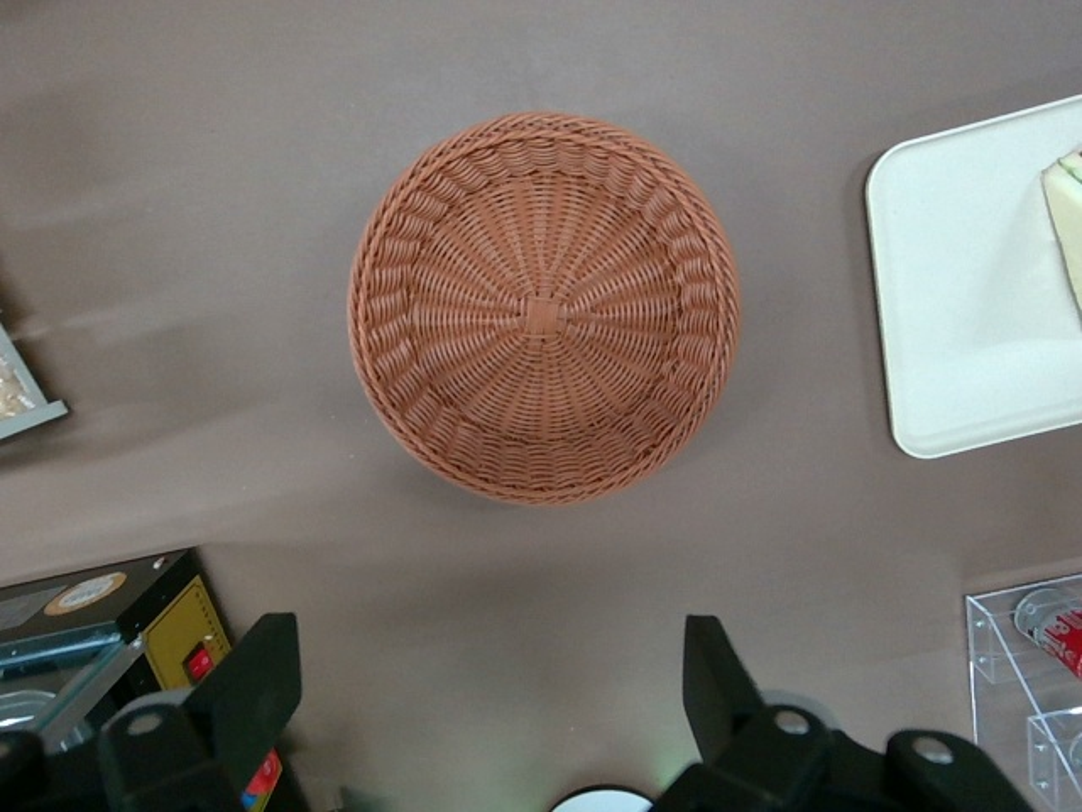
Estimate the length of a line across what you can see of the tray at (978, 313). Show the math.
True size ≈ 26.3 cm
Edge pixels: (971, 125), (1005, 438)
Size in pixels = √((1005 − 971)² + (438 − 125)²) = 315 px
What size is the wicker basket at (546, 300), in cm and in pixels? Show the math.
True size ≈ 29.0 cm
Edge pixels: (543, 114), (543, 503)
Size in pixels = 503 − 114 = 389 px
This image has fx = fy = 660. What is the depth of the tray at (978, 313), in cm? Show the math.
Distance = focal length × true size ÷ size in pixels = 660 × 26.3 ÷ 315 = 55.1 cm
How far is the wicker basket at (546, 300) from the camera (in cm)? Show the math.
Distance = focal length × true size ÷ size in pixels = 660 × 29.0 ÷ 389 = 49.2 cm
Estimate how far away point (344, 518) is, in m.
0.597
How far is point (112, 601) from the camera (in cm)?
52.9
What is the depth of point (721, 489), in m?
0.589
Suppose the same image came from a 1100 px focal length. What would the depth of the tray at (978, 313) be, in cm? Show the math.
Distance = focal length × true size ÷ size in pixels = 1100 × 26.3 ÷ 315 = 91.8 cm
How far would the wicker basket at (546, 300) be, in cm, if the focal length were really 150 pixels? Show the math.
Distance = focal length × true size ÷ size in pixels = 150 × 29.0 ÷ 389 = 11.2 cm
